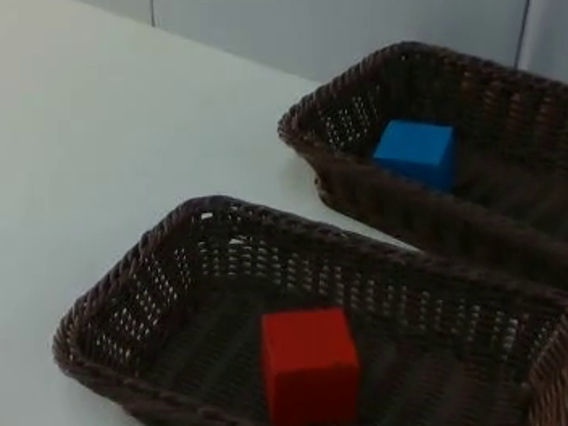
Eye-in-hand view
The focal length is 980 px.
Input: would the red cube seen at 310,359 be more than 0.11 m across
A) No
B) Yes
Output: A) No
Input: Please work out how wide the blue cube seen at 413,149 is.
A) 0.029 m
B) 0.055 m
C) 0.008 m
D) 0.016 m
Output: B) 0.055 m
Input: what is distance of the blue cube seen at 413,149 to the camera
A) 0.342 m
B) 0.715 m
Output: B) 0.715 m
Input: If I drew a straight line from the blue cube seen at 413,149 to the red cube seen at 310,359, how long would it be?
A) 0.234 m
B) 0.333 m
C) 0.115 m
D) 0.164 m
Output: A) 0.234 m
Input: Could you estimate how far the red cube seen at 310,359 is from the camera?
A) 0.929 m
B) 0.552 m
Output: B) 0.552 m
